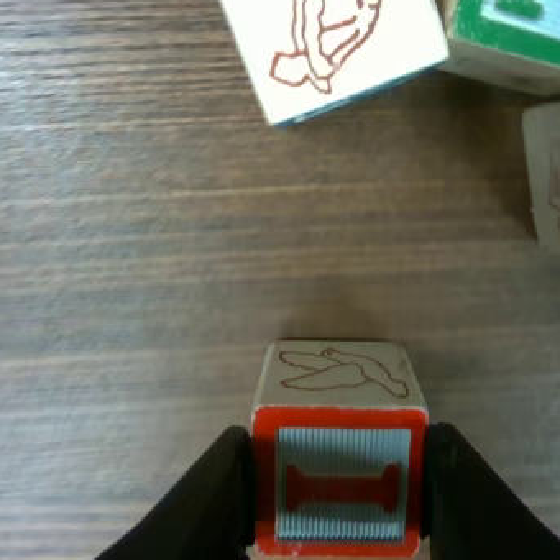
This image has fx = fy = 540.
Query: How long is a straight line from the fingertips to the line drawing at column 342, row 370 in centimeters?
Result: That's about 1.6 centimeters.
